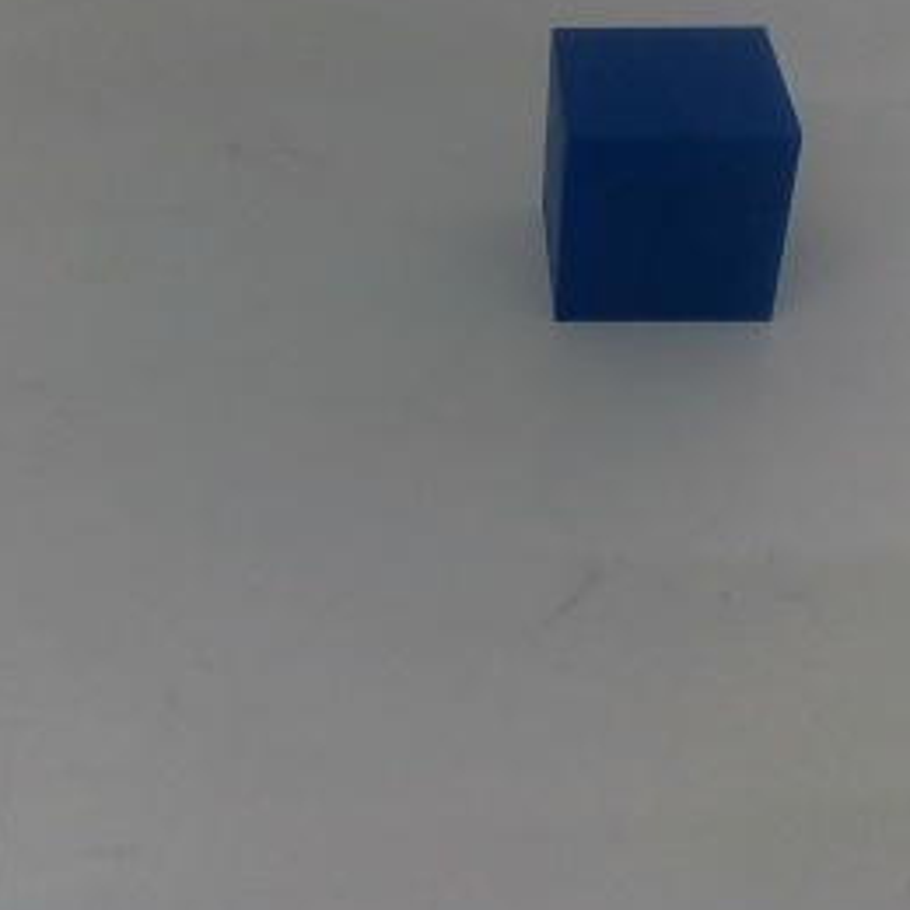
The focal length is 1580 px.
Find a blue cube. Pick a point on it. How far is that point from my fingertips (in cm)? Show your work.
Where the fingertips would meet: pixel (470, 744), depth ≈ 11.9 cm
Blue cube: pixel (673, 131), depth ≈ 34.2 cm
Forward = object depth − fingertip depth = 34.2 − 11.9 = 22.3 cm
Right of the fingertips ≈ 5.6 cm
Down from the fingertips ≈ -7.3 cm
Total distance = √(forward² + right² + down²) = √(22.3² + 5.6² + (-7.3)²) = 24.1 cm
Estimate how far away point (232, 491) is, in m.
0.329
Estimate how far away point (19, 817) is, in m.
0.267
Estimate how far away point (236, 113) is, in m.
0.450
